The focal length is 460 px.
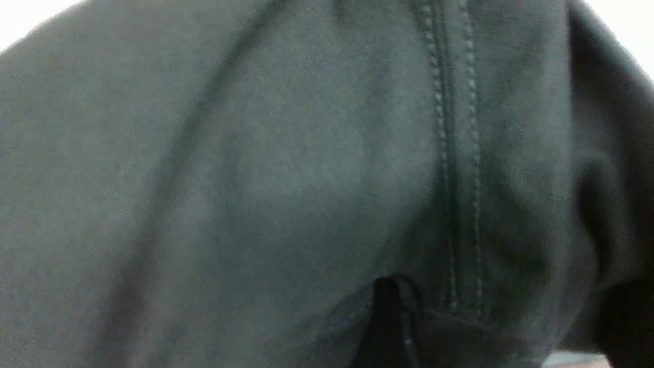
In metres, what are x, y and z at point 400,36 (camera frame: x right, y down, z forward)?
(0.016, -0.039, 0.117)

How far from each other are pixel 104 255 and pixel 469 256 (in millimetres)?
92

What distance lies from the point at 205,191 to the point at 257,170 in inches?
0.57

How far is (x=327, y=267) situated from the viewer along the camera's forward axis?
4.85 inches

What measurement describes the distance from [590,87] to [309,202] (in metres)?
0.07

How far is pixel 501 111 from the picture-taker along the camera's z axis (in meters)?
0.11

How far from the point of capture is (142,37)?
0.362 feet

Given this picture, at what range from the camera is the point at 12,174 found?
10.8 cm

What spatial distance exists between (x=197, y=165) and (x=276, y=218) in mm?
24

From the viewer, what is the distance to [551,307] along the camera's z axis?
4.52 inches

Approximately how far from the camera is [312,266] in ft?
0.40

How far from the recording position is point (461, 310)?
12.2 centimetres

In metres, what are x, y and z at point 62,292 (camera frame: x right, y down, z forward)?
(-0.066, 0.024, 0.112)

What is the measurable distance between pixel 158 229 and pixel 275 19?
60mm

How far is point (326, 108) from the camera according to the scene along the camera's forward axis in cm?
11.8

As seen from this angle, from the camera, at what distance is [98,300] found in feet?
0.38

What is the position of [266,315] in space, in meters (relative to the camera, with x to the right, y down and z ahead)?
(-0.019, 0.033, 0.126)

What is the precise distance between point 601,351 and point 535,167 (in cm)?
5.0
